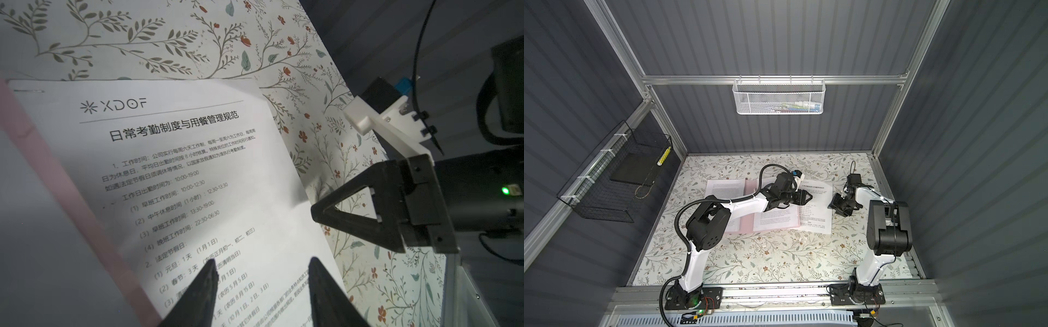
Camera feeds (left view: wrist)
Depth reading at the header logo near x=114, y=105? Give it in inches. approx. 5.9 inches
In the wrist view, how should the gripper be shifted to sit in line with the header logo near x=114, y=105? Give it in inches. 4.7 inches to the left; 2.4 inches up
